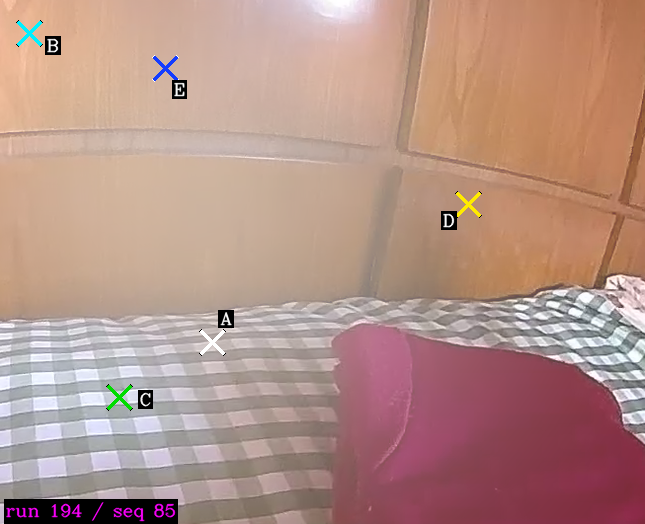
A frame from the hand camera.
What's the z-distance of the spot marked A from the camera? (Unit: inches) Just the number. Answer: 17.6
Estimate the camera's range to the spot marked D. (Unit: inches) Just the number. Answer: 26.2
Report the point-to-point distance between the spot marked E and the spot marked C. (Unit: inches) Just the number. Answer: 10.6
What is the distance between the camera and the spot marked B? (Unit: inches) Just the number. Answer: 16.0
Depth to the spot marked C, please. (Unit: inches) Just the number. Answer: 14.0
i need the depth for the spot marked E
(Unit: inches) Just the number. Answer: 18.5
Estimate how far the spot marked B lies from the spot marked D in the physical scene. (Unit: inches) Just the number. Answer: 18.3
